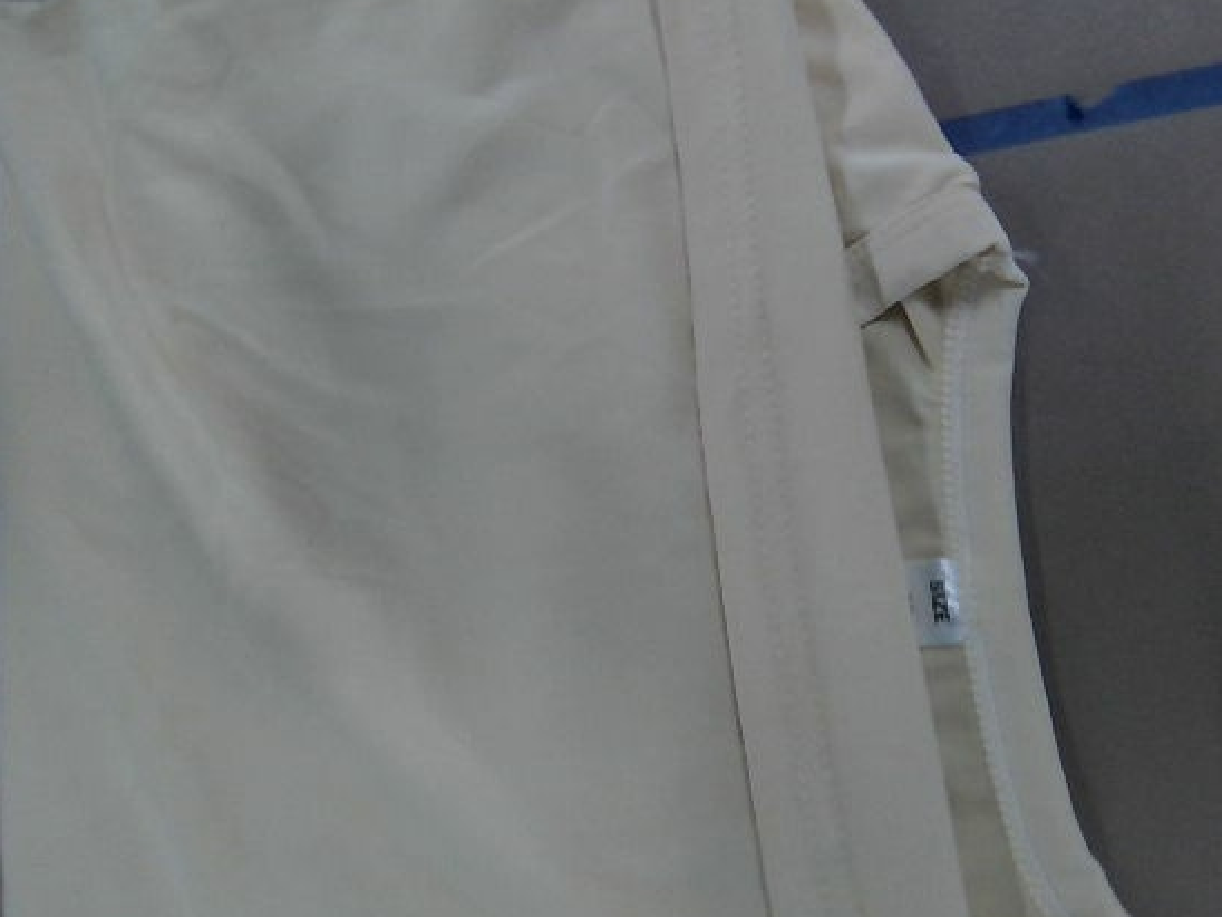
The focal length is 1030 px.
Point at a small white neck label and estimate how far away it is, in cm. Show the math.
Location: (933, 594)
Opposite edges: (928, 562), (943, 645)
Apparent size = √((943 - 928)² + (645 - 562)²) = 84 px
Actual size ≈ 2.0 cm
Distance = focal length × actual size / apparent size = 1030 × 2.0 / 84 = 24.5 cm
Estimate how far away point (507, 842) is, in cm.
25.7
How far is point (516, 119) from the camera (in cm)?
27.6
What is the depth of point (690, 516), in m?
0.253
